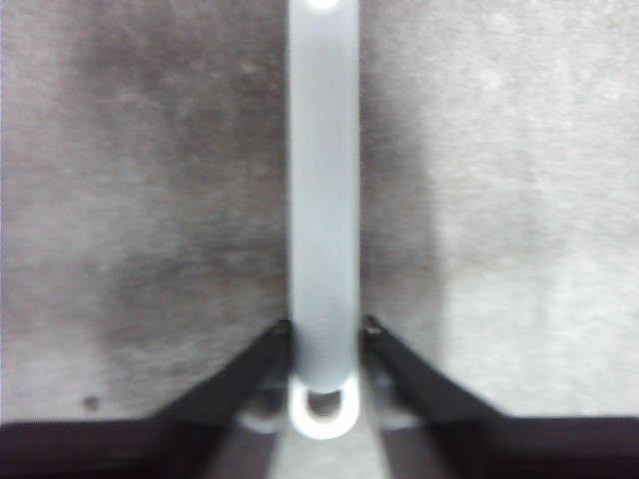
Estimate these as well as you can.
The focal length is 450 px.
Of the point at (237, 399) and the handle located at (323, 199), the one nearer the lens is the point at (237, 399).
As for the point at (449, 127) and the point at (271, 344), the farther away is the point at (449, 127).
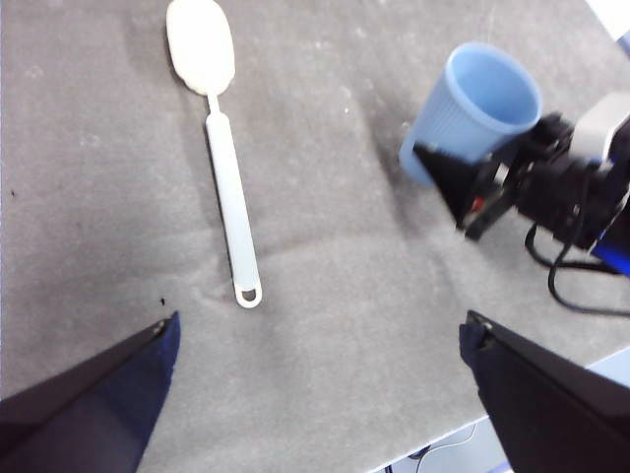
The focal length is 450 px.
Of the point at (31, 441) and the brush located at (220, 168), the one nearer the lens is the point at (31, 441).
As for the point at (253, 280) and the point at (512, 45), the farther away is the point at (512, 45).
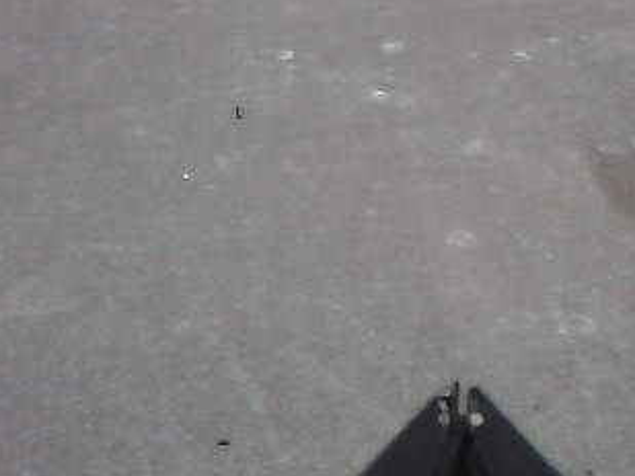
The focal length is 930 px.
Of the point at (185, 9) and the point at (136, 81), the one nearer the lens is the point at (136, 81).
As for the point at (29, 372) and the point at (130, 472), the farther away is the point at (29, 372).
